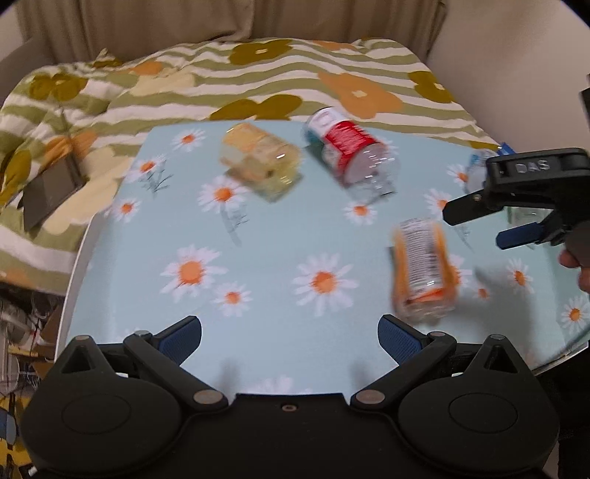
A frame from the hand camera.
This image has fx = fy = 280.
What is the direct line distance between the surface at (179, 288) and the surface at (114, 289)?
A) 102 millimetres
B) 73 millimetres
B) 73 millimetres
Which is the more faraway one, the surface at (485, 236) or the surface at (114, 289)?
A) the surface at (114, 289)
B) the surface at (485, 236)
B) the surface at (485, 236)
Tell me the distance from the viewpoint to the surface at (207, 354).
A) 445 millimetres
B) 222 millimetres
B) 222 millimetres
